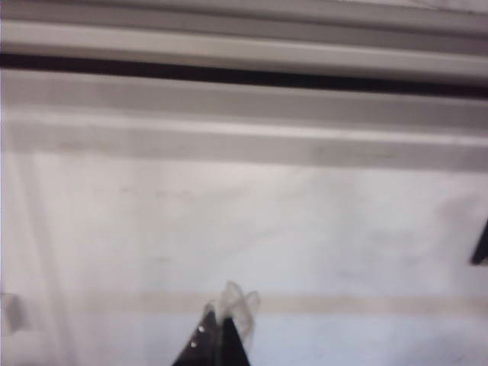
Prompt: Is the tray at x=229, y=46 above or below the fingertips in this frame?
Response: Above.

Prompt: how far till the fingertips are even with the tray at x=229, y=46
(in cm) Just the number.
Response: 19.0

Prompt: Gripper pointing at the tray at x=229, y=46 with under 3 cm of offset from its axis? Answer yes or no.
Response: No.

